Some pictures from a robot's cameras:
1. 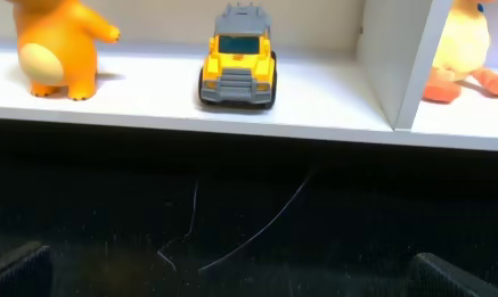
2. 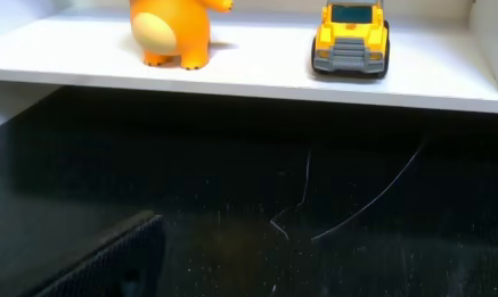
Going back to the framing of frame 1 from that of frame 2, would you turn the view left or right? right
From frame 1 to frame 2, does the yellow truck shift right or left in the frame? right
